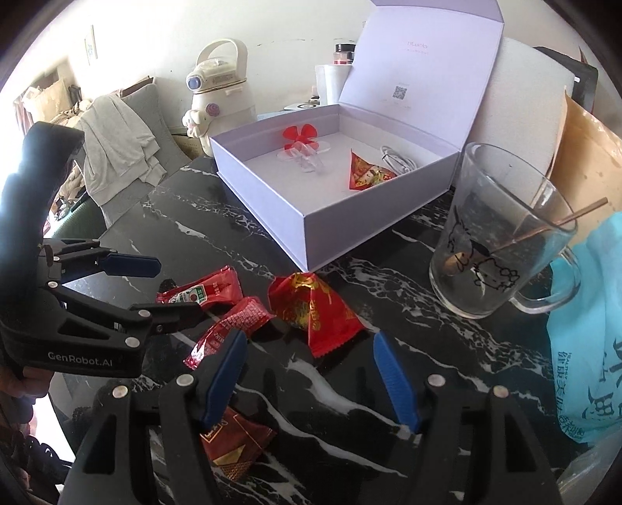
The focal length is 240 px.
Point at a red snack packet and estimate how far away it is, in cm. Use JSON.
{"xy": [303, 300], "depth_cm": 14.3}
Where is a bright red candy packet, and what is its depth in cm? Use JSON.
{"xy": [219, 286], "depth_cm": 17.7}
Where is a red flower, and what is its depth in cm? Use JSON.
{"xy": [307, 132], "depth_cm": 29.5}
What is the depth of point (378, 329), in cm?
16.0
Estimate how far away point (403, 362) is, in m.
0.087
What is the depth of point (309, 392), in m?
0.136
